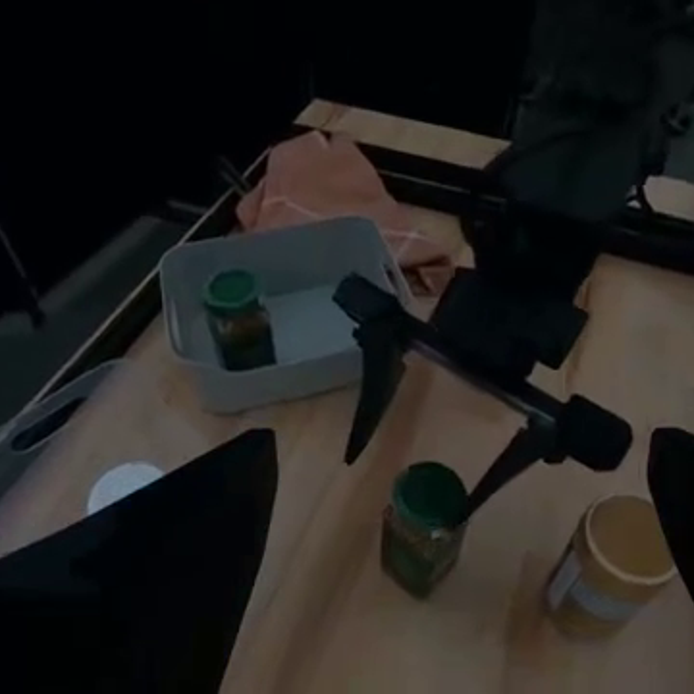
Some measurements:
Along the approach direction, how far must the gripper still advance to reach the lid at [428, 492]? 22.7 cm
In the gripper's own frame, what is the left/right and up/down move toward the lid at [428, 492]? left by 0.1 cm; down by 15.1 cm
